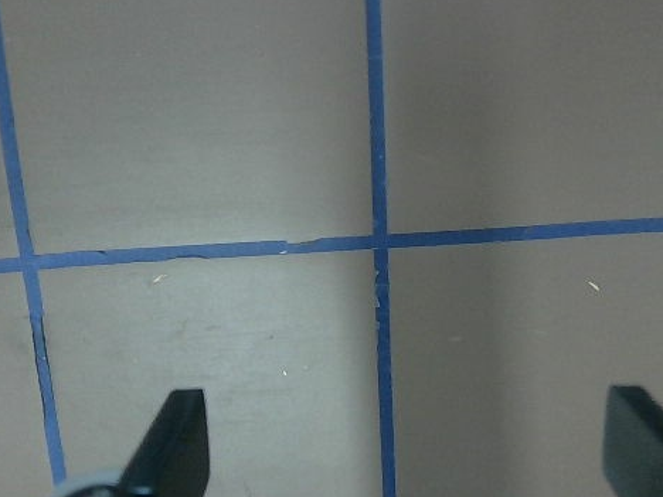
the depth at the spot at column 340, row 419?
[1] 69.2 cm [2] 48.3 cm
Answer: 2
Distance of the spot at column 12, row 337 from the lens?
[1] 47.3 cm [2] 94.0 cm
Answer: 1
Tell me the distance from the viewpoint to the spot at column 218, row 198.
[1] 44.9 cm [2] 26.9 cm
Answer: 1
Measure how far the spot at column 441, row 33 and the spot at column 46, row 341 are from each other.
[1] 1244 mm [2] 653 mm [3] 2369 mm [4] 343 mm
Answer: 4
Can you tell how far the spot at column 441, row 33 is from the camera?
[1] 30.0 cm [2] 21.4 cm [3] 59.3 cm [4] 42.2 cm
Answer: 4
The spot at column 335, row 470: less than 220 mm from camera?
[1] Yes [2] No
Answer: 2
